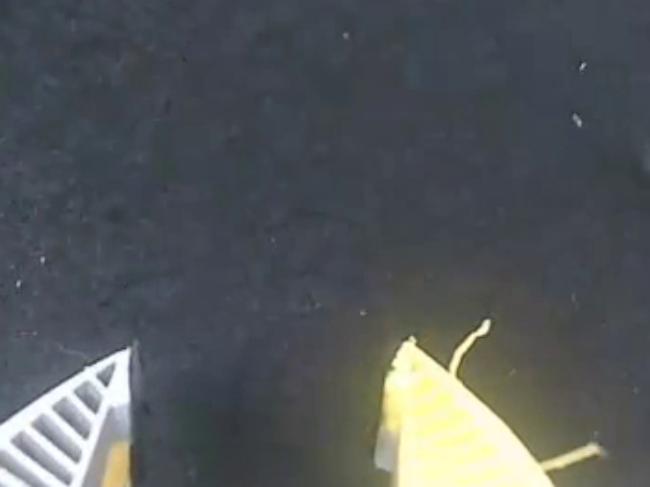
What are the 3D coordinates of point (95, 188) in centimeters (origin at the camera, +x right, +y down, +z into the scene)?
(-5.3, -1.3, 19.2)

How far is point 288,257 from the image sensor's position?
20.3 cm

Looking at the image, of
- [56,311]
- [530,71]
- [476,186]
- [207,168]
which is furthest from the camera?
[530,71]

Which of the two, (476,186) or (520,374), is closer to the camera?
(520,374)

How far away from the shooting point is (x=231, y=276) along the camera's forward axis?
0.640ft

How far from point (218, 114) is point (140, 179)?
0.029 meters

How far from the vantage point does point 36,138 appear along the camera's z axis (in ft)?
0.627

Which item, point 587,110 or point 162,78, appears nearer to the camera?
point 162,78

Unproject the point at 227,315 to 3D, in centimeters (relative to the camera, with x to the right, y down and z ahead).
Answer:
(-2.2, 1.6, 19.1)

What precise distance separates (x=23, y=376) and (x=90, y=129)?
0.204 ft

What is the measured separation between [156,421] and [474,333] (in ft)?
0.270

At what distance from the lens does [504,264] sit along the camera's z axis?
8.84 inches

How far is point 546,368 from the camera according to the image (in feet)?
0.708

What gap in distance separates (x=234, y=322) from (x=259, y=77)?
6.9 cm

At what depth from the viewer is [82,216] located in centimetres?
18.7

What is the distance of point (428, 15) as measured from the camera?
0.253 meters

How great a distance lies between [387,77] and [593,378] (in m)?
0.095

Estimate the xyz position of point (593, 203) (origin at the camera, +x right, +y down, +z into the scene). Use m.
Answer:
(0.073, -0.011, 0.245)

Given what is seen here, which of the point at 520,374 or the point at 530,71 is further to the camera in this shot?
the point at 530,71

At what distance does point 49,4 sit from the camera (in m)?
0.207

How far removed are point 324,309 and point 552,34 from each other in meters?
0.124

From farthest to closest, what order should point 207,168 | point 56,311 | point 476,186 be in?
point 476,186
point 207,168
point 56,311

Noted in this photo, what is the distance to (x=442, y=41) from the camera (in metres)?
0.251
